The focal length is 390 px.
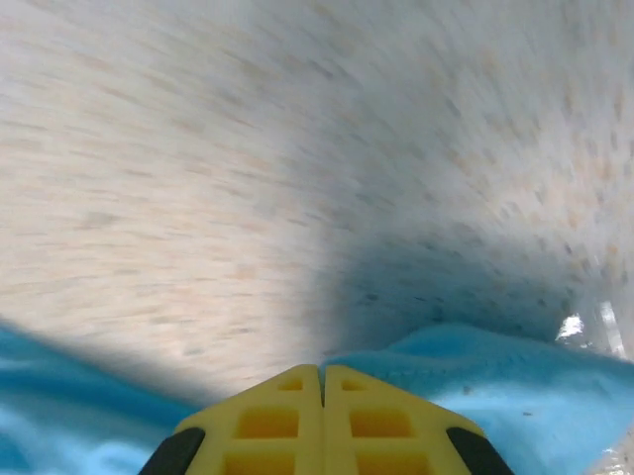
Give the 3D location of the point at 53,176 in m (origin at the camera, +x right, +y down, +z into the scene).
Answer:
(-0.098, -0.024, 0.142)

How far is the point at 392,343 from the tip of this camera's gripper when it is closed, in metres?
0.04

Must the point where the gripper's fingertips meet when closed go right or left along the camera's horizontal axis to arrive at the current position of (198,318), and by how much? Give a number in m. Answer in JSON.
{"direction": "left", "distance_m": 0.047}

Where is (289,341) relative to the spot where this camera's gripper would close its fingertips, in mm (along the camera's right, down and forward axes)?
(-12, 2, 50)

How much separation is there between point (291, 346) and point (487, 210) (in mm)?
82

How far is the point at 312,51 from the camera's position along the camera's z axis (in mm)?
112

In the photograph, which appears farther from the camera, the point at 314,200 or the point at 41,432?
the point at 41,432

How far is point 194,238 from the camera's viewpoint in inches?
5.43

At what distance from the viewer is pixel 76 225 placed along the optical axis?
147mm

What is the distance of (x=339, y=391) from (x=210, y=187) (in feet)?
0.27

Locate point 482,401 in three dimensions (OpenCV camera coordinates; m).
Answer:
(0.045, 0.044, 0.106)

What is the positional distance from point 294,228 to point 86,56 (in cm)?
8.9

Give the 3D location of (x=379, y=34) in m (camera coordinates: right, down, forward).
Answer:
(0.017, -0.058, 0.107)

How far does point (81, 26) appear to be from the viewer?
123 millimetres

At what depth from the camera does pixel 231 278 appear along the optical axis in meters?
0.14

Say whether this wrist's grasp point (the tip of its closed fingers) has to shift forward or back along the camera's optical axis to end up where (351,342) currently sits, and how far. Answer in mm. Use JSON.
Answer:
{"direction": "forward", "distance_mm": 45}

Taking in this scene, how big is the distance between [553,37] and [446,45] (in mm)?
26

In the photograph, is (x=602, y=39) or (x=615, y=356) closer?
(x=602, y=39)

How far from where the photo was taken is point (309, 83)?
4.51 inches

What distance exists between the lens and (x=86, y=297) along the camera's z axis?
156mm

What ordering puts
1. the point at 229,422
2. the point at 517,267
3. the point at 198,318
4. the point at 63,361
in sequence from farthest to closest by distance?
1. the point at 63,361
2. the point at 198,318
3. the point at 517,267
4. the point at 229,422

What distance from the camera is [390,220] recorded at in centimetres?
12.2

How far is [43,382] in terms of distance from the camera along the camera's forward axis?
168 millimetres

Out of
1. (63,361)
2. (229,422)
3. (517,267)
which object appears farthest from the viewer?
(63,361)

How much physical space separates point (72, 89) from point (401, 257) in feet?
0.41

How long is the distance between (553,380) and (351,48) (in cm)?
10.7

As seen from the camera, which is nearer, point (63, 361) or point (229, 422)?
point (229, 422)
